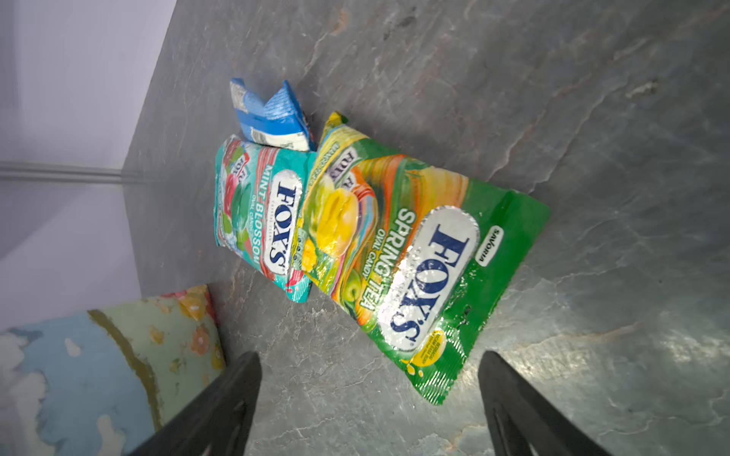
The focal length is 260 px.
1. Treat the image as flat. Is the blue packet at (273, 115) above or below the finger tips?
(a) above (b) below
(a) above
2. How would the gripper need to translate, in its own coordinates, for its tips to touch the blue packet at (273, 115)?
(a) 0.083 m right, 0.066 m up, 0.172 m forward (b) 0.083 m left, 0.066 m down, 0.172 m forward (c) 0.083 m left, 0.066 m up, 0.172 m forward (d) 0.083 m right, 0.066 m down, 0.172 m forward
(c) 0.083 m left, 0.066 m up, 0.172 m forward
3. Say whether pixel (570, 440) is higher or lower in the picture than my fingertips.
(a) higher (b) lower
(b) lower
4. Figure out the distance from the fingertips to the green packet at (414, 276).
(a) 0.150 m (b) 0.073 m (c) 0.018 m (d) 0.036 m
(b) 0.073 m
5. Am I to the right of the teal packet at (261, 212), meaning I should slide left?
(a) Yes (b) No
(a) Yes
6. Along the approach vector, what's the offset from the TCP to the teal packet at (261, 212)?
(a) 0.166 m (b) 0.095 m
(a) 0.166 m
